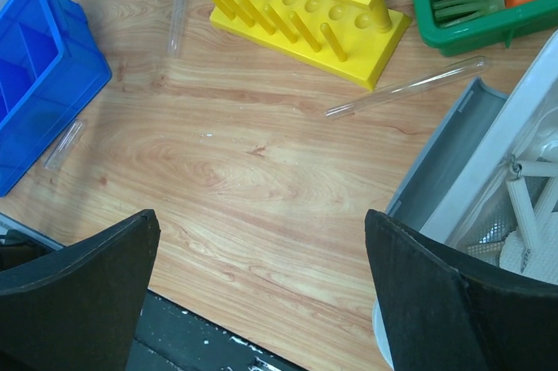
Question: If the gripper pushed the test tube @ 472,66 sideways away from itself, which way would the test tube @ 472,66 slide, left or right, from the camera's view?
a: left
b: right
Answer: b

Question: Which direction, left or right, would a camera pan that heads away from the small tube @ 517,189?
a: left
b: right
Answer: a

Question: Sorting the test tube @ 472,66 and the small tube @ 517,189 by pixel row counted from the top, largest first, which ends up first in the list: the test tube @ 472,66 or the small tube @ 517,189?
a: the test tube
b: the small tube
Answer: b

